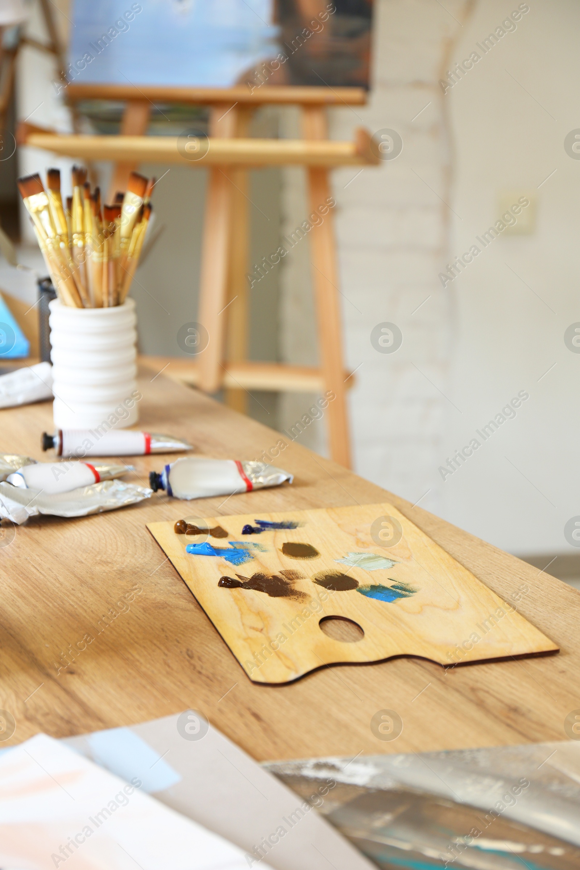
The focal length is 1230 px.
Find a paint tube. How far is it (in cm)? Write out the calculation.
Position in the image: (110, 443)
Endpoints: (41, 441), (190, 444)
Size in pixels = sqrt((190 - 41)^2 + (444 - 441)^2) = 149 px
Actual size ≈ 13.4 cm
Distance = focal length * actual size / size in pixels = 1230 * 13.4 / 149 = 110.6 cm
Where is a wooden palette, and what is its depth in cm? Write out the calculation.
Position in the image: (387, 625)
Endpoints: (175, 566), (554, 646)
Size in pixels = sqrt((554 - 175)^2 + (646 - 566)^2) = 387 px
Actual size ≈ 26.4 cm
Distance = focal length * actual size / size in pixels = 1230 * 26.4 / 387 = 83.9 cm
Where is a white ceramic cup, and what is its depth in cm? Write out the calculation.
Position in the image: (94, 364)
Endpoints: (92, 309), (96, 425)
Size in pixels = sqrt((96 - 92)^2 + (425 - 309)^2) = 116 px
Actual size ≈ 10.8 cm
Distance = focal length * actual size / size in pixels = 1230 * 10.8 / 116 = 114.5 cm
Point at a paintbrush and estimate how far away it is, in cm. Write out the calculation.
Position in the image: (79, 232)
Endpoints: (75, 166), (86, 307)
Size in pixels = sqrt((86 - 75)^2 + (307 - 166)^2) = 141 px
Actual size ≈ 12.7 cm
Distance = focal length * actual size / size in pixels = 1230 * 12.7 / 141 = 110.8 cm
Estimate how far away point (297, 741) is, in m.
0.732
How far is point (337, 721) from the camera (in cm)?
74.5
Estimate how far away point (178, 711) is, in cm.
75.2
